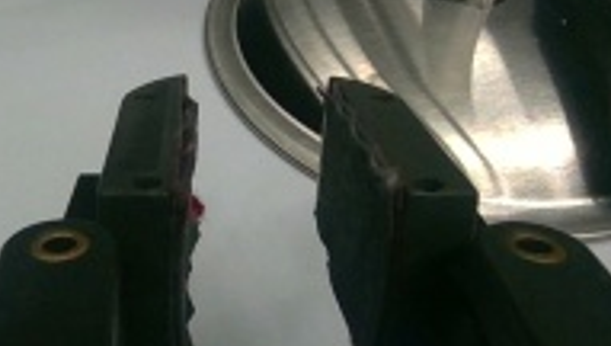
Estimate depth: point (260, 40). 20 cm.
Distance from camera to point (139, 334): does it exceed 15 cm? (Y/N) N.
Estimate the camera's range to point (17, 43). 19 cm.
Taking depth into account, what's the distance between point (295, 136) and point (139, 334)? 10 cm.
